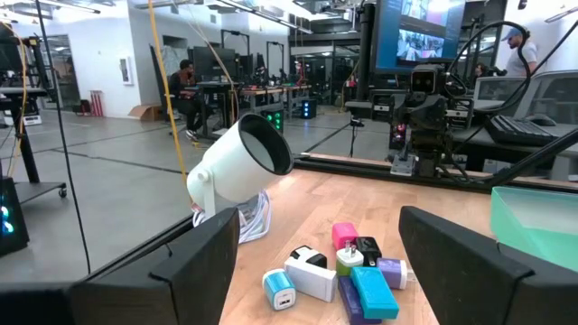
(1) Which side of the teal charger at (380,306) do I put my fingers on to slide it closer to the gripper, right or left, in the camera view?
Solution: right
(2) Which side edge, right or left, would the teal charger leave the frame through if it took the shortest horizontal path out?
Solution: right
